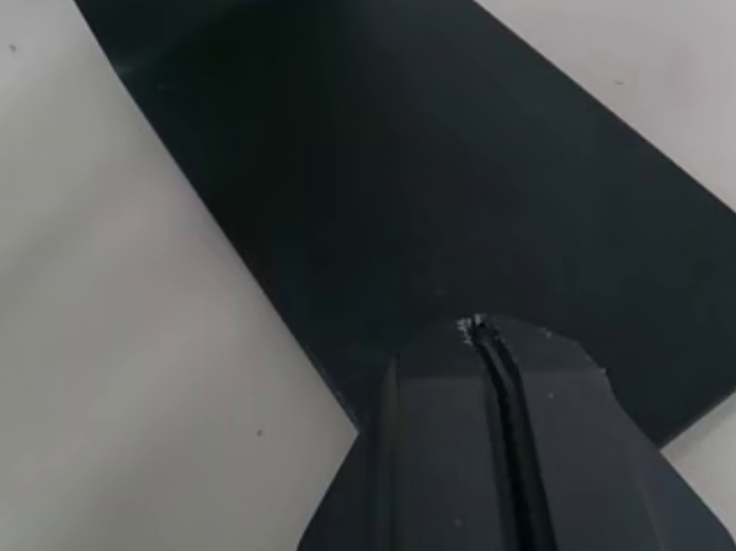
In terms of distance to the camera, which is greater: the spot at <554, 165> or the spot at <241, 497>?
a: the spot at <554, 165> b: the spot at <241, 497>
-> a
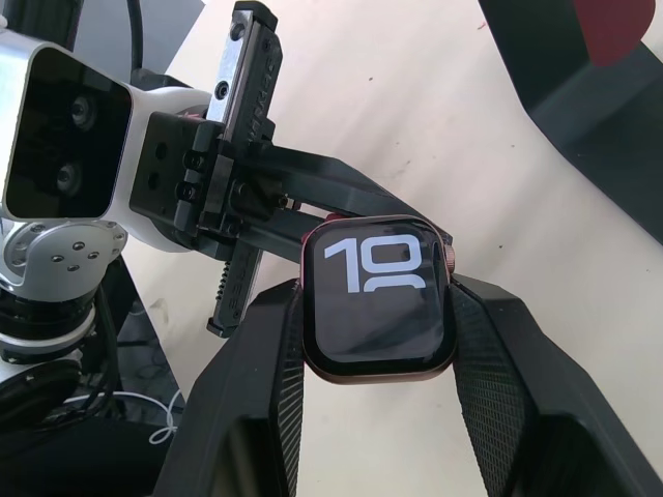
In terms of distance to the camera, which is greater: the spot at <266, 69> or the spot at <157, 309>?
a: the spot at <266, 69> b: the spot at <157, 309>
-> b
